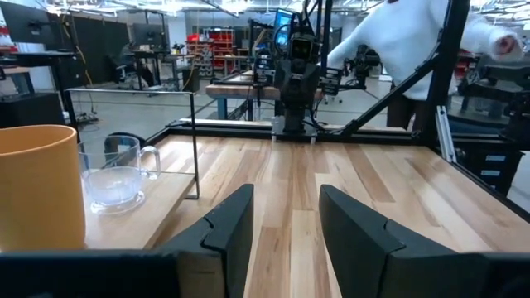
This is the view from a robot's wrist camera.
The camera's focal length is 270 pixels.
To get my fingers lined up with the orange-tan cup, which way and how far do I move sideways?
For the orange-tan cup: 7.7 inches left.
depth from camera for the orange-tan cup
Approximately 8.5 inches.
